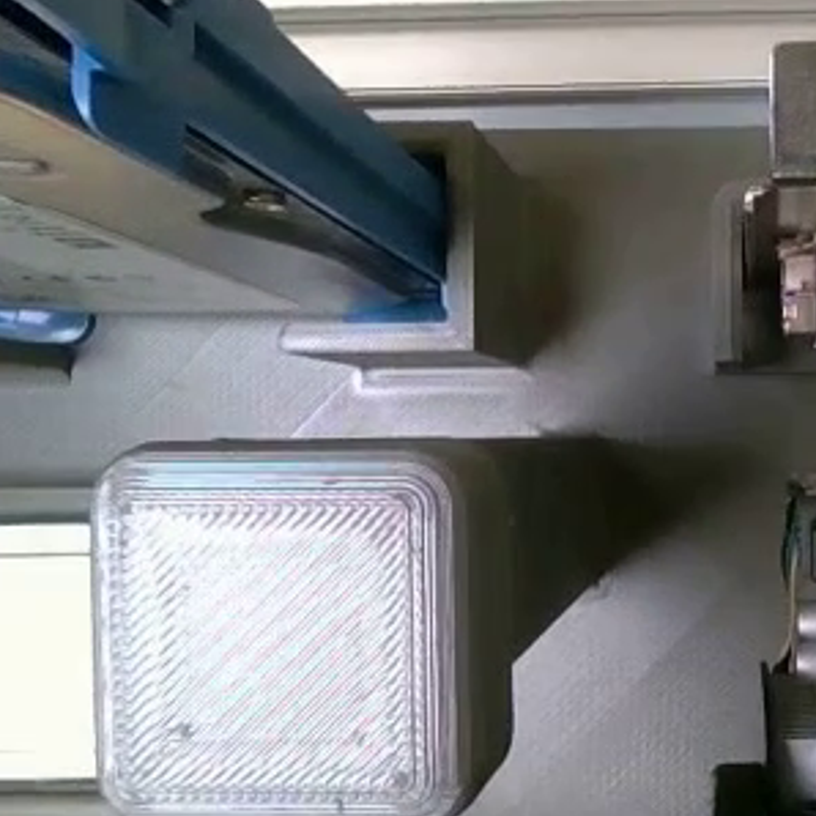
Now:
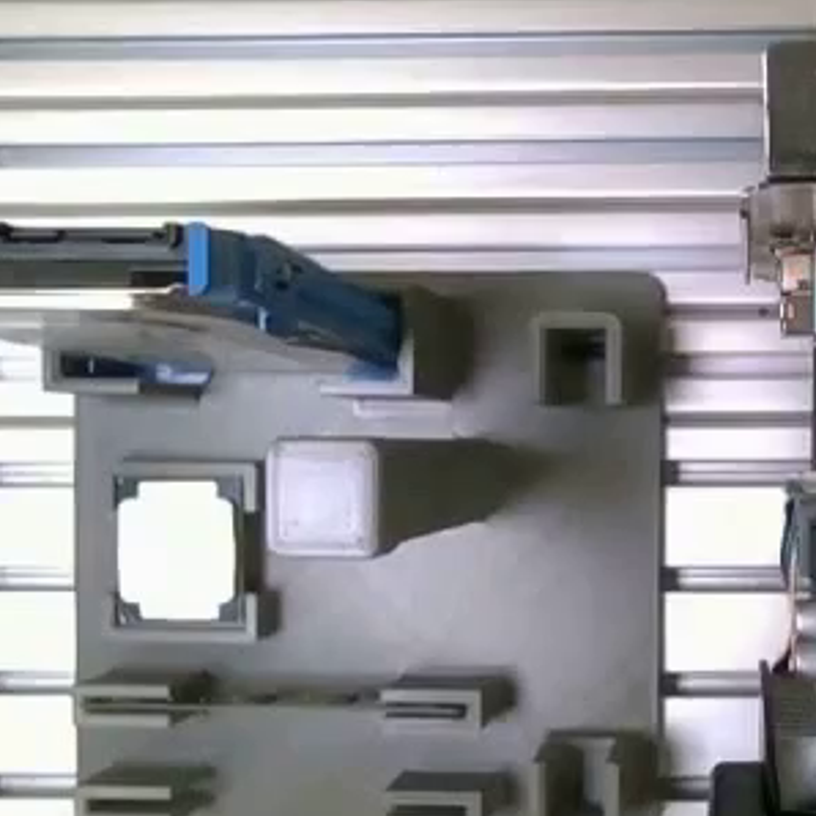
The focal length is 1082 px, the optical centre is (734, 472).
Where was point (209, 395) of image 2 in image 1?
[88, 363]
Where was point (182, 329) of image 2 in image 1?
out of view
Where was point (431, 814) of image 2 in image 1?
out of view
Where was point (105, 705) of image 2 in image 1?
out of view
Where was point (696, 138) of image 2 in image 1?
out of view
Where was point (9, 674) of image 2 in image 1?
out of view
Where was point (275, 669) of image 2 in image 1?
out of view
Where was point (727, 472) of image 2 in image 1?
out of view
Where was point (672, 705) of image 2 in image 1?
out of view
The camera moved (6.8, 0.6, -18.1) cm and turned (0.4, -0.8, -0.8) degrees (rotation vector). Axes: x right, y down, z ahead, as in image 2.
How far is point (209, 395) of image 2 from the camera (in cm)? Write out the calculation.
In image 1: (88, 363)
Lens distortion: too large to triangulate
Estimated depth ≈ 40.2 cm
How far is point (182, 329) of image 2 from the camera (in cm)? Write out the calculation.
In image 1: out of view, so can't triangulate
Estimated depth ≈ 28.9 cm
